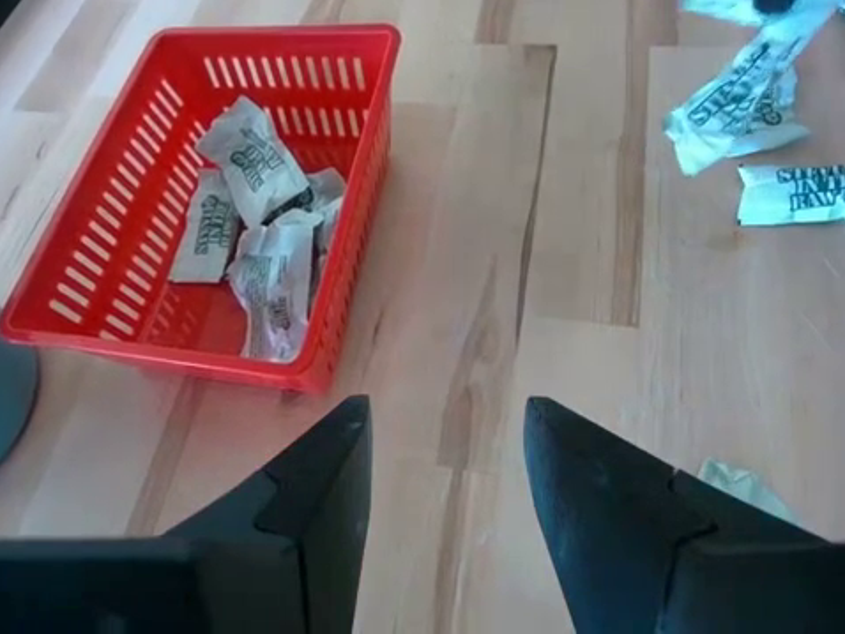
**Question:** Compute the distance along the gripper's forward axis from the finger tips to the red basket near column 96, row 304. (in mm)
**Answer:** 114 millimetres

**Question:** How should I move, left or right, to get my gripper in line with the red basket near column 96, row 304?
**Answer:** left

